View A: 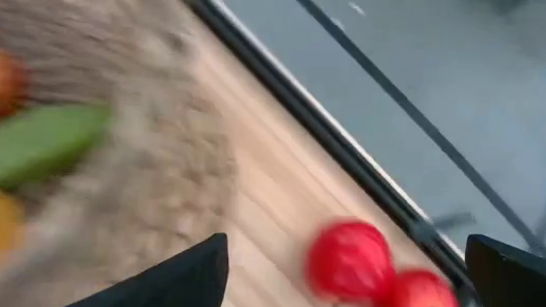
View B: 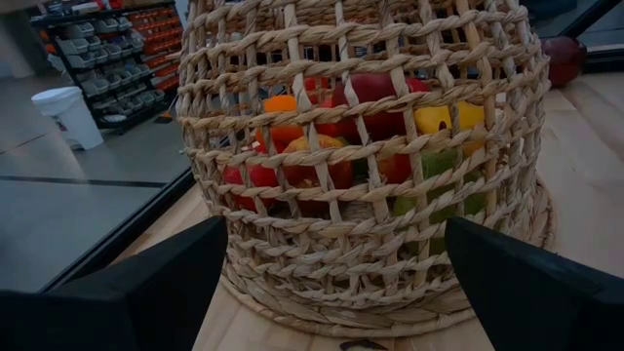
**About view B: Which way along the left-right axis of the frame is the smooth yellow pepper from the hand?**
Right.

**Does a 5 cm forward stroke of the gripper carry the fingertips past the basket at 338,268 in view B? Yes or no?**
No.

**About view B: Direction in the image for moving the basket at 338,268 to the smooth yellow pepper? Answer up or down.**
Up.

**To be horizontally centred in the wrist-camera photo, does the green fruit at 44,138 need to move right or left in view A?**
Right.

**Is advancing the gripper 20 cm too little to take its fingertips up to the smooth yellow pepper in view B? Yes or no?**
No.

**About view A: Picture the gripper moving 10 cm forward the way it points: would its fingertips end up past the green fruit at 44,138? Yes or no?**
No.

